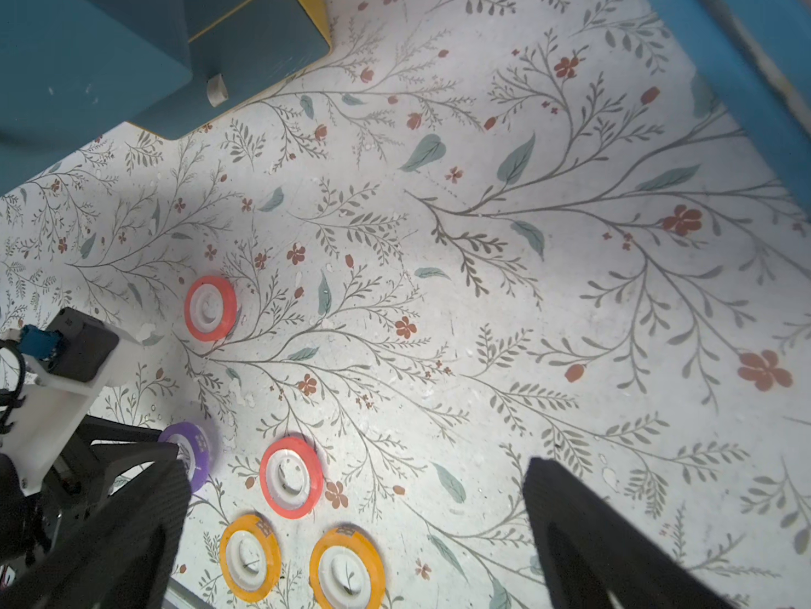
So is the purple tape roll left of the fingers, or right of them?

left

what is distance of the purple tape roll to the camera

approximately 0.31 meters

